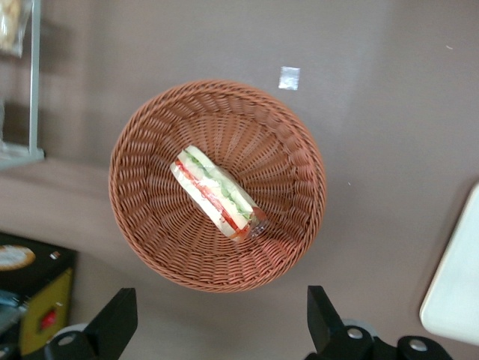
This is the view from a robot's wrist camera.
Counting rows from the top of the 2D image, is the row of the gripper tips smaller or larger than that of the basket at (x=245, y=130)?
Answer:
larger
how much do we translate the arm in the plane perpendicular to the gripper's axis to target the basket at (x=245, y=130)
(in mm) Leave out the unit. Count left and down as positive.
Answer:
(-18, -85)
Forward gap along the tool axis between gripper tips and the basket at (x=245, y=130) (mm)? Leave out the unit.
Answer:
266
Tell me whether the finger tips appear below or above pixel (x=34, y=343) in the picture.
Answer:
above
